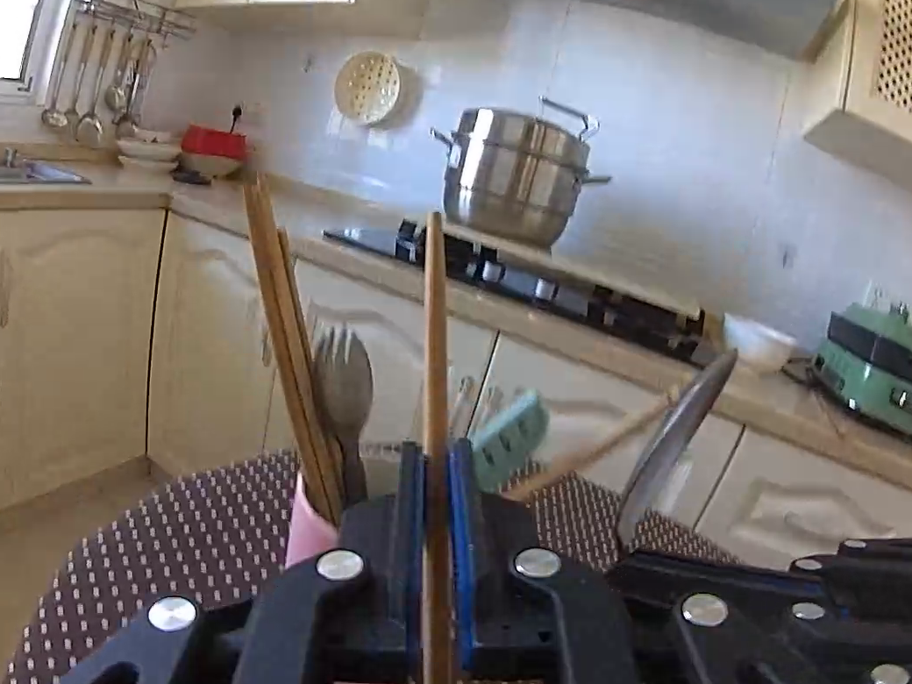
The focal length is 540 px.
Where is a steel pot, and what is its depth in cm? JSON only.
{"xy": [515, 173], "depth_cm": 98.6}
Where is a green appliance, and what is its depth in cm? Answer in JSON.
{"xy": [886, 371], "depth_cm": 67.5}
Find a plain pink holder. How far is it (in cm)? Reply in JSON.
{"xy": [310, 533], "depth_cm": 21.0}
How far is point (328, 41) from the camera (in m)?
1.523
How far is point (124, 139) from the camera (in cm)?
135.9
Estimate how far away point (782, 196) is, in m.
1.061
